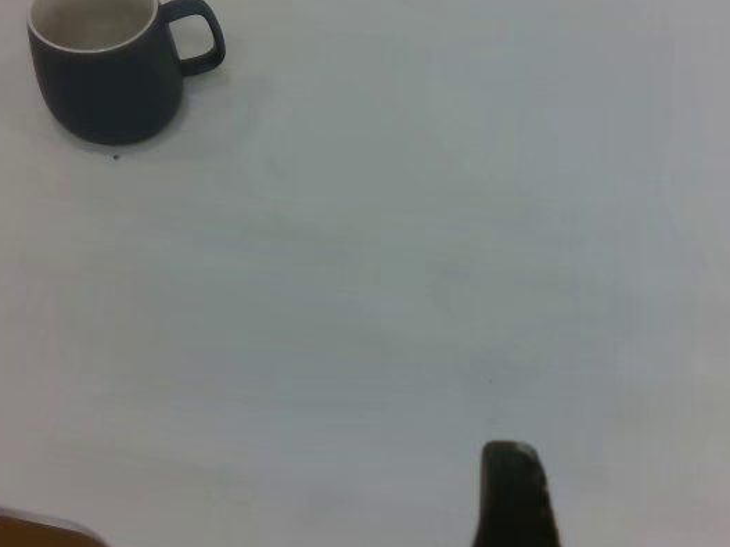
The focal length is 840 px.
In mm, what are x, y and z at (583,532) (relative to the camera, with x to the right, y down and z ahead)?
(120, 142, 465)

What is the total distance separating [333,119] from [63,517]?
31.8cm

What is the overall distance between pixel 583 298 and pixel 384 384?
143mm

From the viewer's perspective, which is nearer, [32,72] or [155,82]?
[155,82]

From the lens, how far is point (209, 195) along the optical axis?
57.1cm

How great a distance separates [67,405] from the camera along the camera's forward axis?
0.491m

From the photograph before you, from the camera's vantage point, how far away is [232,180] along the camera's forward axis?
57.9cm

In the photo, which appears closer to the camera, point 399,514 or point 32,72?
point 399,514

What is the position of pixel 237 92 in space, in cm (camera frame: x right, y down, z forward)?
(-9.3, -13.3, 62.0)

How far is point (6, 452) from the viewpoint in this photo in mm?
475

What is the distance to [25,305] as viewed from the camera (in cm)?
52.3

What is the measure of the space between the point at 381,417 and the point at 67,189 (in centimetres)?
26.3

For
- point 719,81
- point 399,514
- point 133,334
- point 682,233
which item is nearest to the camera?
point 399,514

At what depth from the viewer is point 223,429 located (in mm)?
487

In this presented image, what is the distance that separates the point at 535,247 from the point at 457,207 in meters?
0.059

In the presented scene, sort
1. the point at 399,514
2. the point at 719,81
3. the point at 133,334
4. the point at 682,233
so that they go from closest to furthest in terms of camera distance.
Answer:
the point at 399,514 < the point at 133,334 < the point at 682,233 < the point at 719,81

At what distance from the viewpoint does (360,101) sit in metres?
0.621

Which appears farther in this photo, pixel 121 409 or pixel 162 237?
pixel 162 237

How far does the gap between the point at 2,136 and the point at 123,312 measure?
0.170 meters

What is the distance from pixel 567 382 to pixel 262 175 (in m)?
0.246

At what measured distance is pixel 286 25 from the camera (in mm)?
658

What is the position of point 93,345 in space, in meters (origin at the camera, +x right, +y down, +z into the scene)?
(-0.163, 0.043, 0.511)

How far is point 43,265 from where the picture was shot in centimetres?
53.8
